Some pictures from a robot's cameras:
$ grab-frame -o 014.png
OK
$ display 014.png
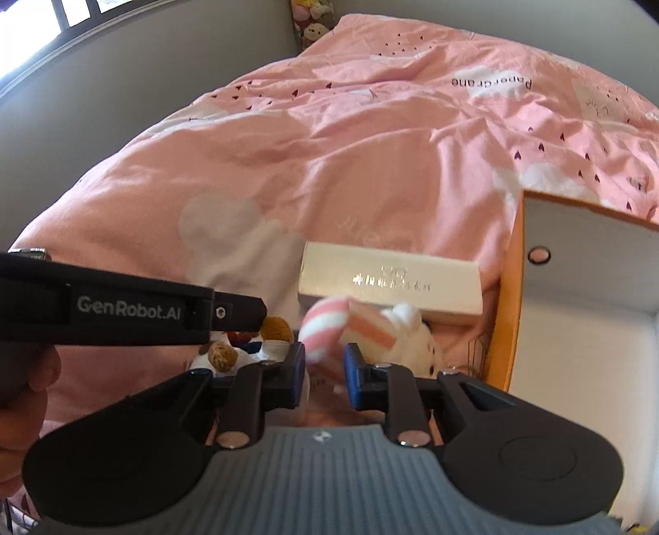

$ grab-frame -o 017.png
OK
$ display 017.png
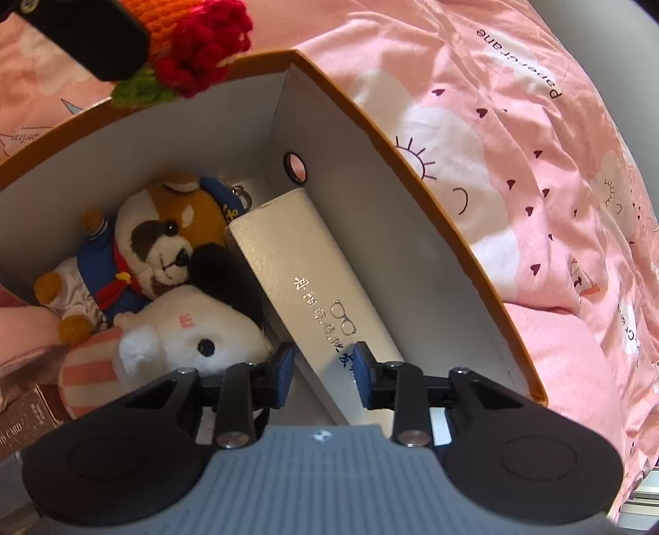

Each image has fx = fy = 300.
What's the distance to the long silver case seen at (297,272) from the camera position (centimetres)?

The depth is 16.9cm.

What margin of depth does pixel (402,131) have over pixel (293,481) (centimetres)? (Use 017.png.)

18.9cm, approximately.

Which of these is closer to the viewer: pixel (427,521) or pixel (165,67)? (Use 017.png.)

Pixel (427,521), it seems.

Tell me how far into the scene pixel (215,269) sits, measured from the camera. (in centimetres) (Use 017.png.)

Roughly 13.9cm.

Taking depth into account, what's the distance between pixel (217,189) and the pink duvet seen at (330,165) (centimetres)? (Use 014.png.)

They're about 11.8cm apart.

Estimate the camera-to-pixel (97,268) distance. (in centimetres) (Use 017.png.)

It's roughly 13.3cm from the lens.

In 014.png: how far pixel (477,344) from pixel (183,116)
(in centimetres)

Straight line: 54.2cm.

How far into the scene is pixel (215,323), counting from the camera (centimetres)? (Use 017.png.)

It's about 12.7cm away.

